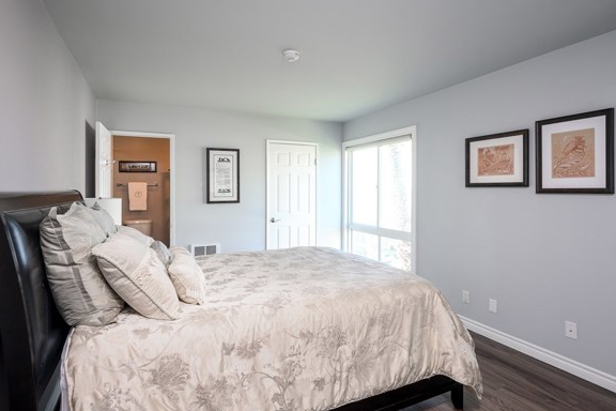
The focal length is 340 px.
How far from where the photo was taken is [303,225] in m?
5.26

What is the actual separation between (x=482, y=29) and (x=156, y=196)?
5460mm

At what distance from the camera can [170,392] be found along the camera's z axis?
1.42m

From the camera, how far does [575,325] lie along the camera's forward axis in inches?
103

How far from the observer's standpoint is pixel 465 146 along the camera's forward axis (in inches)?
136

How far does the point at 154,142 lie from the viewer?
5.92 m

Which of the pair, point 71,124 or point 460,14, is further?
point 71,124

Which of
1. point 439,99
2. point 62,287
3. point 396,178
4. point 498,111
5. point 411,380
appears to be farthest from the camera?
point 396,178

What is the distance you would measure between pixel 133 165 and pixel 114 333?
16.7ft

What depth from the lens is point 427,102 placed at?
3916 mm

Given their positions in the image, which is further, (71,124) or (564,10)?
(71,124)

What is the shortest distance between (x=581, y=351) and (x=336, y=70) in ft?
9.79

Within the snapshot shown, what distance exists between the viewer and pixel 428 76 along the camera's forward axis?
3285 mm

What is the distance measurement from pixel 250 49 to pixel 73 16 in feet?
3.77

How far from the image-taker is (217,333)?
1.55 metres

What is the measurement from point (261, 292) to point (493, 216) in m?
2.41

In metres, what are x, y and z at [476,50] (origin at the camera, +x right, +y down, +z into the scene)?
(1.32, -1.21, 2.69)

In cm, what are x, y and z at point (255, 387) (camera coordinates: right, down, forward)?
(-25, 86, 159)

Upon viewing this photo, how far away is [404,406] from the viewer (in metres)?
2.00

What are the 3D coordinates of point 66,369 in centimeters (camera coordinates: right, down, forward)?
(-92, 63, 128)

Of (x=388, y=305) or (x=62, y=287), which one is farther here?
(x=388, y=305)

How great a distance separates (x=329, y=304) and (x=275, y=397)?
0.53 meters

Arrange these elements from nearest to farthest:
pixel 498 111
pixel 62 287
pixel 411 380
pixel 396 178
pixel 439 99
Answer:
pixel 62 287, pixel 411 380, pixel 498 111, pixel 439 99, pixel 396 178
